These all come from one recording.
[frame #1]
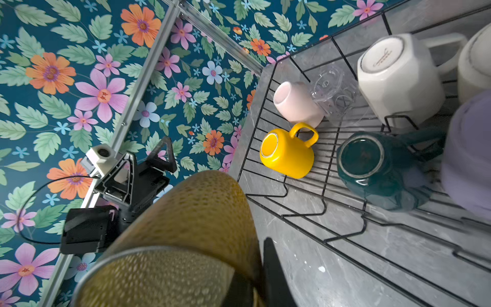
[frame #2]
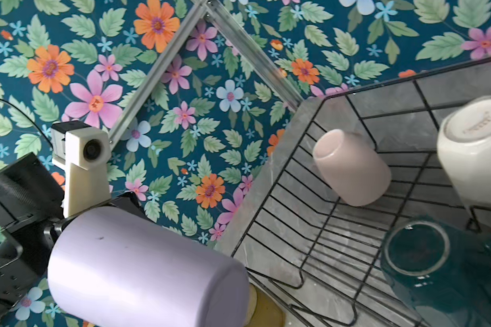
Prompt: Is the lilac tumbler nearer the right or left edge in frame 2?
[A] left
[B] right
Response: [A] left

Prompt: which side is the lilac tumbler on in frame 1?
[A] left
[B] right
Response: [B] right

